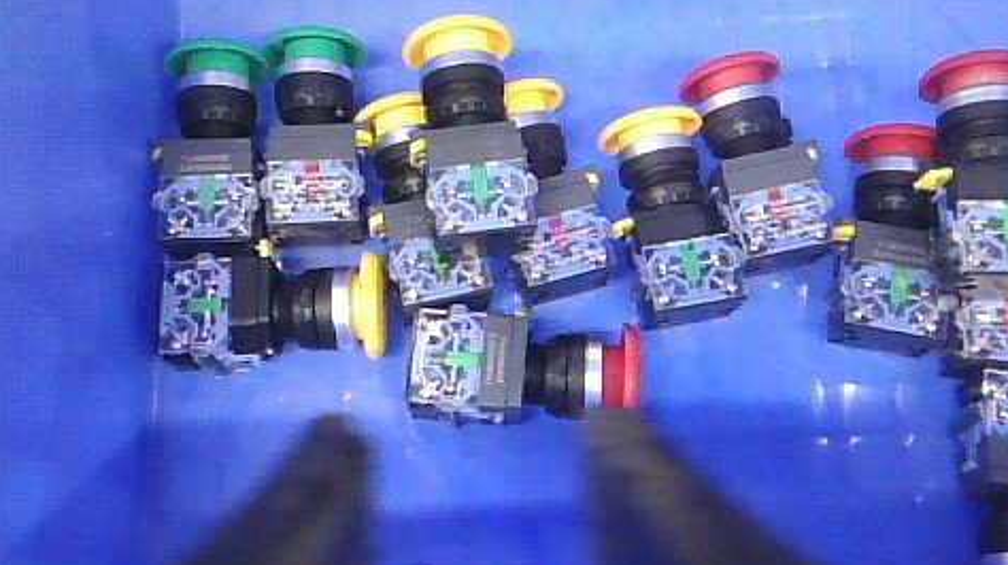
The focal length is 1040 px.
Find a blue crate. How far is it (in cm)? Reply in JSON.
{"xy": [13, 468], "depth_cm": 26.3}
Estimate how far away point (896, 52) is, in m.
0.413
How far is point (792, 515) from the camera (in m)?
0.355
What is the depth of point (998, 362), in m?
0.345
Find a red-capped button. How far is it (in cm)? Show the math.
Location: (747, 66)
Edge pixels: (680, 89), (779, 58)
Size in pixels = √((779 − 680)² + (89 − 58)²) = 104 px
Real size ≈ 3.7 cm
Depth = focal length × real size ÷ size in pixels = 1040 × 3.7 ÷ 104 = 37.0 cm
